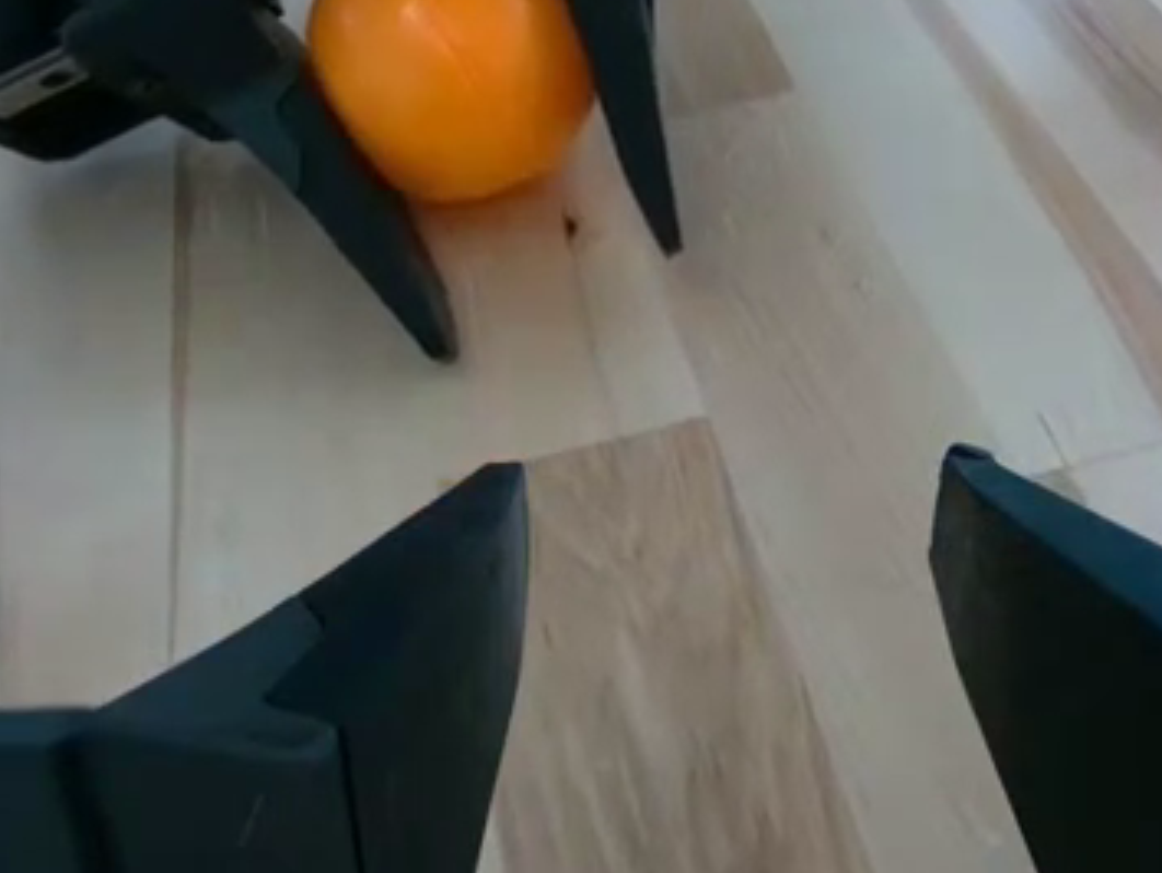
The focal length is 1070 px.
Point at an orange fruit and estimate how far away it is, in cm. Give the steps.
Location: (441, 34)
Edges: (330, 101), (569, 17)
Size in pixels = √((569 - 330)² + (101 - 17)²) = 253 px
Actual size ≈ 4.3 cm
Distance from the camera = focal length × actual size / size in pixels = 1070 × 4.3 / 253 = 18.2 cm
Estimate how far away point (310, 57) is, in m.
0.19
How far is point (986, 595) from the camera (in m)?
0.09
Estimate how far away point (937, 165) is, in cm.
22.2
